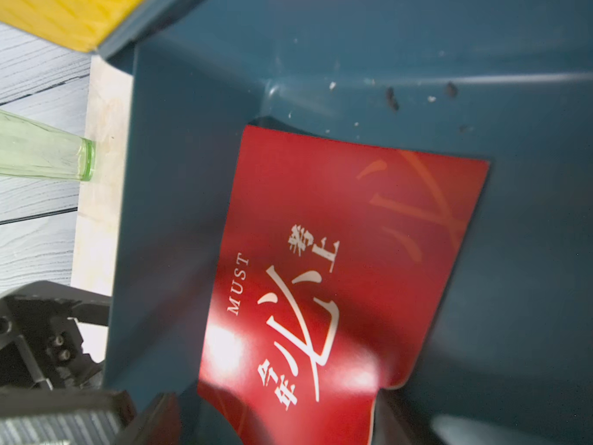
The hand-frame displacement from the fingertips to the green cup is 33.5 cm left, 1.4 cm up and 29.2 cm forward.
